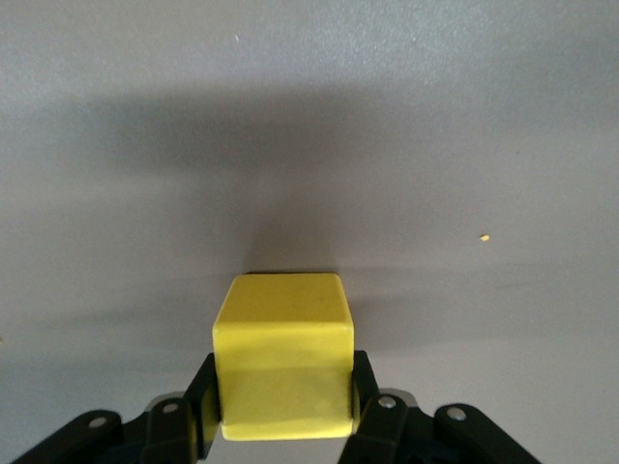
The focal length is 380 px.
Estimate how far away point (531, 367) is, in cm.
19.6
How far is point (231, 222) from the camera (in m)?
0.17
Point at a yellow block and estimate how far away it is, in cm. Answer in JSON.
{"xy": [282, 329], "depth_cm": 13.3}
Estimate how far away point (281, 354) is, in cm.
13.4
